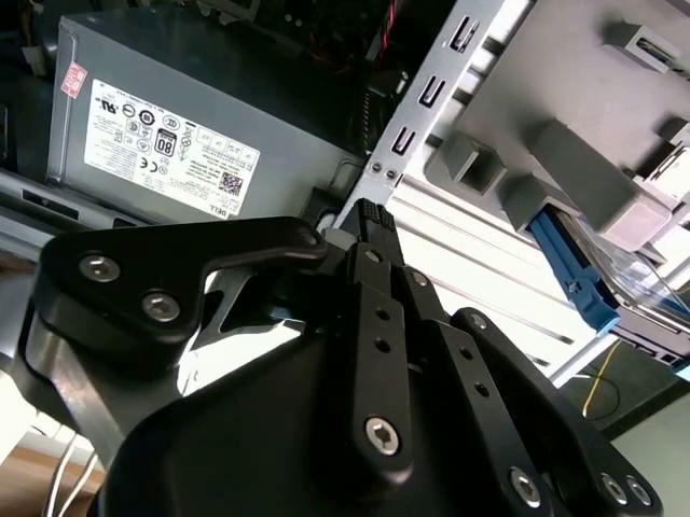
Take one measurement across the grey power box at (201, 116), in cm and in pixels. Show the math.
Actual span ≈ 13.7 cm
Endpoints: (52, 106), (347, 127)
Span in pixels = √((347 - 52)² + (127 - 106)²) = 296 px
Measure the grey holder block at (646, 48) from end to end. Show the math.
Actual span ≈ 4.4 cm
Endpoints: (615, 27), (669, 64)
Span in pixels = √((669 - 615)² + (64 - 27)²) = 65 px
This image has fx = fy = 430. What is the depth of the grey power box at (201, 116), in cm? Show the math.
Distance from the camera = focal length × actual span / span in pixels = 430 × 13.7 / 296 = 19.9 cm
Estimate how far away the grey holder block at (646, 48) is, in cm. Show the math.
Distance from the camera = focal length × actual span / span in pixels = 430 × 4.4 / 65 = 29.1 cm
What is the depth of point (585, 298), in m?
0.248
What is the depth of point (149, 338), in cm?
6.8
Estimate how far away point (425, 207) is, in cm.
38.5
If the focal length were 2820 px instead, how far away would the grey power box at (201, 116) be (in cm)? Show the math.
Distance from the camera = focal length × actual span / span in pixels = 2820 × 13.7 / 296 = 130.5 cm
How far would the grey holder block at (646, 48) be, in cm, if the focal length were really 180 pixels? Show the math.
Distance from the camera = focal length × actual span / span in pixels = 180 × 4.4 / 65 = 12.2 cm
